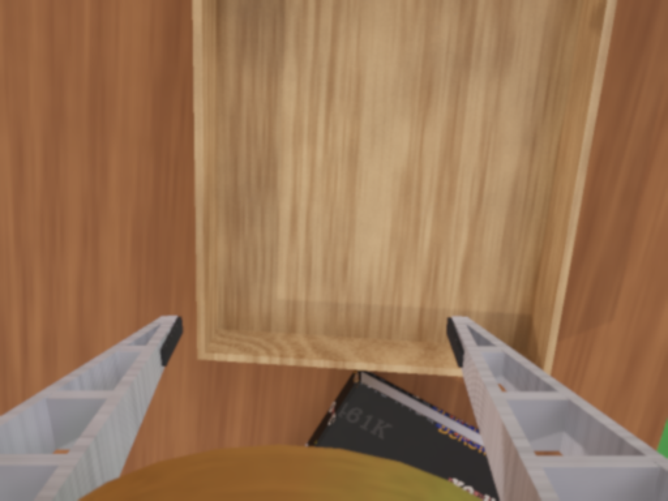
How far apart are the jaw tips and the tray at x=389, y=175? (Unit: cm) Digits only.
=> 12.5
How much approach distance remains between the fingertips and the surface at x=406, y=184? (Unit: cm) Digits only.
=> 12.1
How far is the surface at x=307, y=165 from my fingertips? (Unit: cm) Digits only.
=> 12.4
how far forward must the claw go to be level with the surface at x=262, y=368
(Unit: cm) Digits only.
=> 11.9
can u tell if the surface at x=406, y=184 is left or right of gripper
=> right
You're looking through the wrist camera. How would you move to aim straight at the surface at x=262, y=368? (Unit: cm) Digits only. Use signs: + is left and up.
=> (3.1, -8.9)
